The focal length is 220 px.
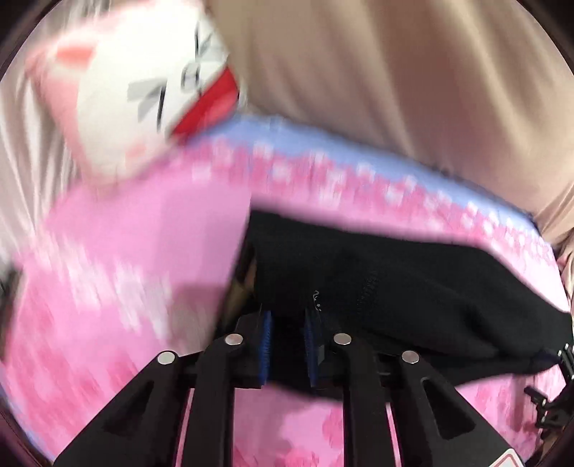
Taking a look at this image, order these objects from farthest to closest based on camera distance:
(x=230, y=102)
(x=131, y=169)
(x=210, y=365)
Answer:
(x=230, y=102) → (x=131, y=169) → (x=210, y=365)

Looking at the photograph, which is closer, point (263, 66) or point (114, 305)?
point (114, 305)

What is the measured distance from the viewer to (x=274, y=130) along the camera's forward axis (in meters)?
0.431

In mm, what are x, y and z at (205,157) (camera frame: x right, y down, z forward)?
(-143, -146, 345)

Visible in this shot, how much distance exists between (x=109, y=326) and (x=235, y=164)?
29.5 centimetres

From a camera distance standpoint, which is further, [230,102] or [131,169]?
[230,102]

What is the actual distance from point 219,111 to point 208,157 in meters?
0.105

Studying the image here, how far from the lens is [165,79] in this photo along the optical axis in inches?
8.82

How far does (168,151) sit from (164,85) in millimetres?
120

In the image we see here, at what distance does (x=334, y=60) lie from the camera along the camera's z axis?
0.931 ft

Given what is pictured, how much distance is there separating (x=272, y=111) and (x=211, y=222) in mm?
321

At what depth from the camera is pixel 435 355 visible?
175mm

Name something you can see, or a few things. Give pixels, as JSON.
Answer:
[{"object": "pants", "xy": [394, 280]}]

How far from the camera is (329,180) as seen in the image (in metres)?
0.349

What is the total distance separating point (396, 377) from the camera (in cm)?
6.1

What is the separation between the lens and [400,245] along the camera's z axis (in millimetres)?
253

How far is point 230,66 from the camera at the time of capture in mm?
317

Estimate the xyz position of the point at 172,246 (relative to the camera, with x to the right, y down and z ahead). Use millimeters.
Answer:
(-131, 5, 227)
